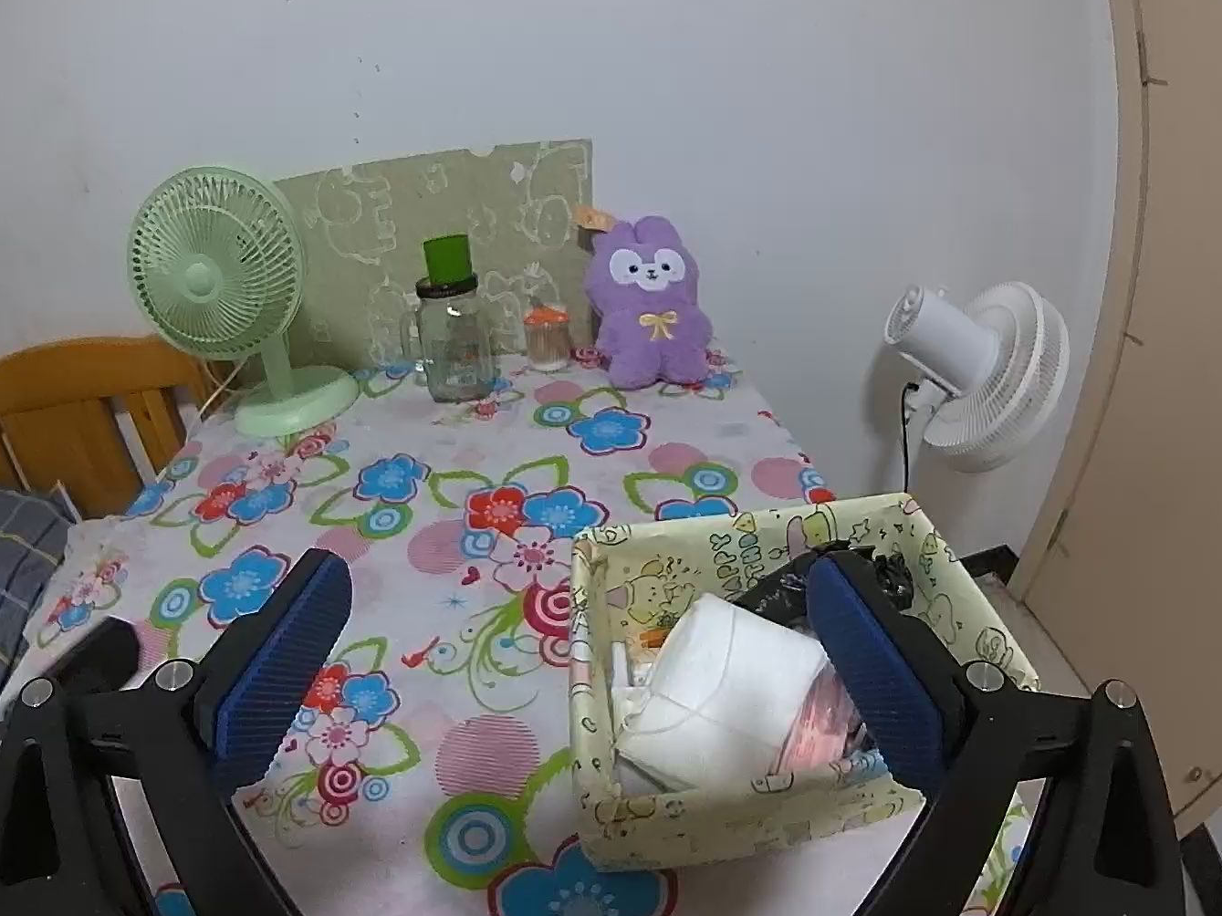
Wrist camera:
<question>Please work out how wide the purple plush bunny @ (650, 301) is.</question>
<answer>11.7 centimetres.</answer>
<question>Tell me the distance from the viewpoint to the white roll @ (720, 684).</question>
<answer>21.5 centimetres.</answer>
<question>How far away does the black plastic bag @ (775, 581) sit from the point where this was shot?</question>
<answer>26.3 centimetres.</answer>
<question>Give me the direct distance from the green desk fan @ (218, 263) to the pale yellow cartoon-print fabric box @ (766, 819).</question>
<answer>60.0 centimetres.</answer>
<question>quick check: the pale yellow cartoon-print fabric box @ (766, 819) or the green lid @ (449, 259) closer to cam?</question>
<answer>The pale yellow cartoon-print fabric box.</answer>
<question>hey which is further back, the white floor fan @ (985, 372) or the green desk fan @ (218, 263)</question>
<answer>The white floor fan.</answer>
